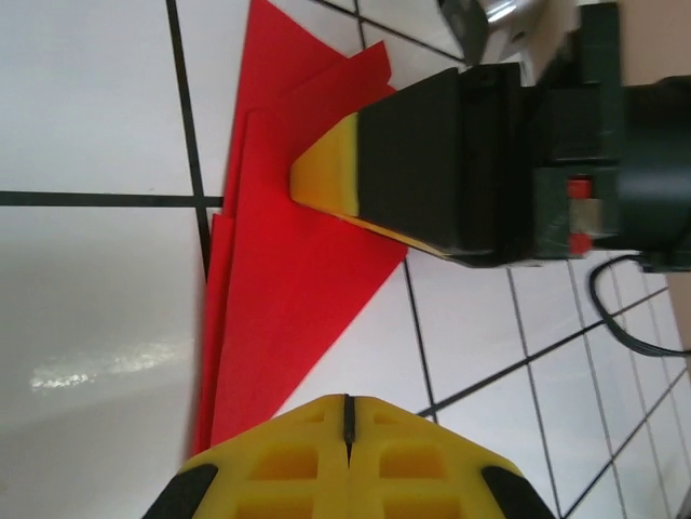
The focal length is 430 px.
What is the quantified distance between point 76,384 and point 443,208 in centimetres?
11.5

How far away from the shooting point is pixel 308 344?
16.1cm

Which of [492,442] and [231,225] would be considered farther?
[492,442]

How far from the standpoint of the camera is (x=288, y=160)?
0.170m

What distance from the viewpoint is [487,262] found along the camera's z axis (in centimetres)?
15.8

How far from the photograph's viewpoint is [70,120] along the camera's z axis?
0.401 ft

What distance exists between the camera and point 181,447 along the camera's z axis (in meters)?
0.126

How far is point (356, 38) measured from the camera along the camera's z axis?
215mm

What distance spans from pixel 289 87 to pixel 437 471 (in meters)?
0.157

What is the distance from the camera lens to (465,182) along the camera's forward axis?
0.138 metres

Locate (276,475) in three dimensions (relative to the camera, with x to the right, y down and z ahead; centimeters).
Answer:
(-1.1, 3.6, 7.3)

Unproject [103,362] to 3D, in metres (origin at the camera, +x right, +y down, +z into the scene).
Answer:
(-0.066, 0.028, 0.117)

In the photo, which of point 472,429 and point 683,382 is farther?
point 683,382

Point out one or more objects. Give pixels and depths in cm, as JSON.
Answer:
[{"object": "red paper", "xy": [292, 281], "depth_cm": 16.1}]

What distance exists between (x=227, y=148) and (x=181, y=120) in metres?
0.018

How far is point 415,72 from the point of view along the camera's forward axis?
0.800 feet

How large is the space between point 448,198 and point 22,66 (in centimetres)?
12.7

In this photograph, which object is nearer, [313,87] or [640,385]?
[313,87]
